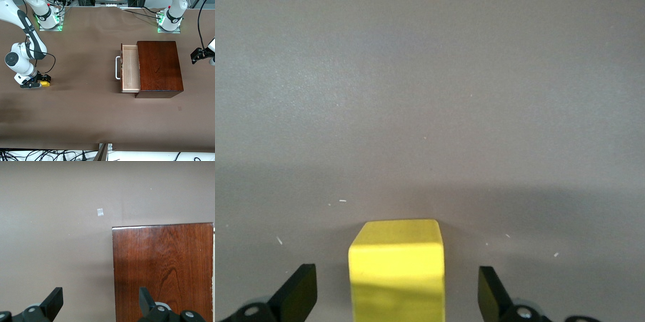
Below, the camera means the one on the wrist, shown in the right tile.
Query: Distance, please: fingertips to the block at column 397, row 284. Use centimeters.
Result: About 1.8 cm.
